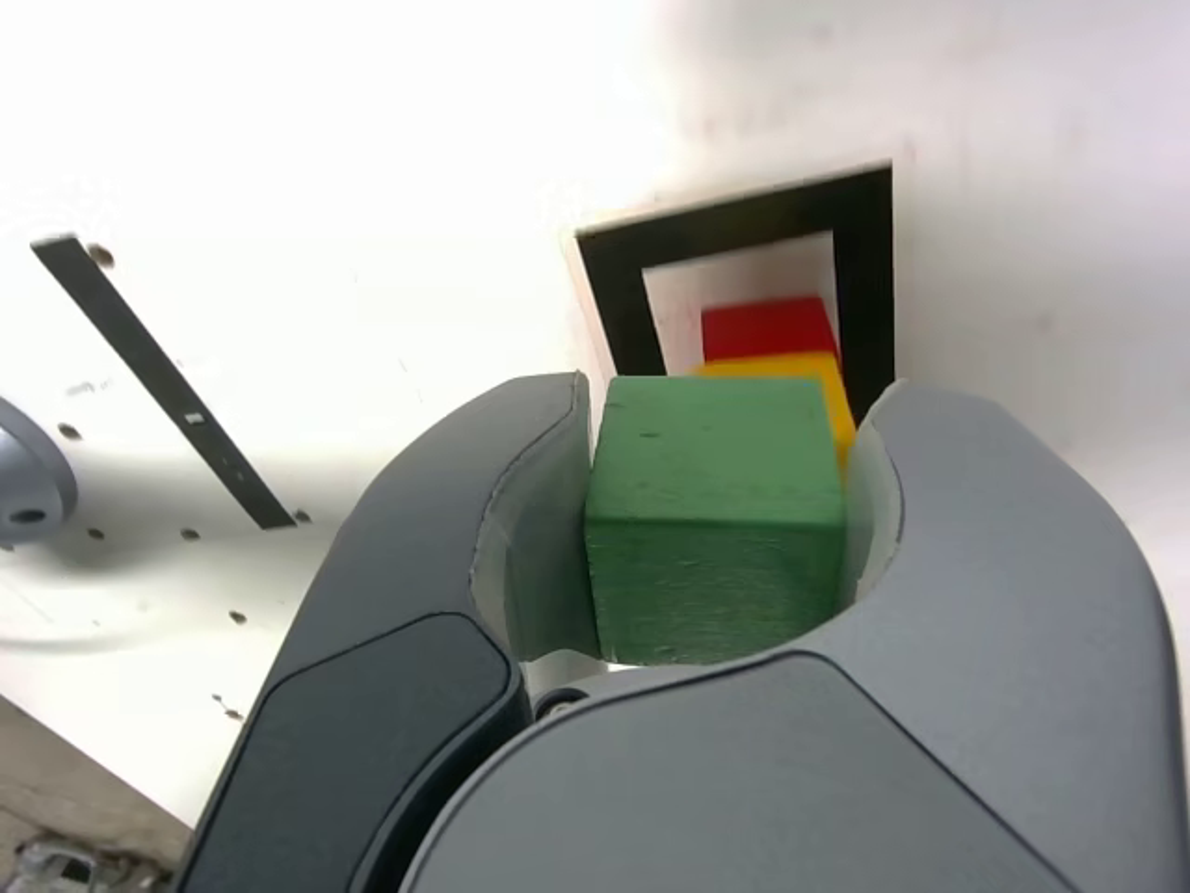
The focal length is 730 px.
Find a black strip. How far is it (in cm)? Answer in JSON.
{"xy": [67, 261], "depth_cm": 25.8}
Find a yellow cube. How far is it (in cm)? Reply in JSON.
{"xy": [824, 363], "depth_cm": 20.8}
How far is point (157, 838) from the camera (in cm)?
234.9
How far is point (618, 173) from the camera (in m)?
0.22
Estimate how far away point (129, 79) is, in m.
0.21
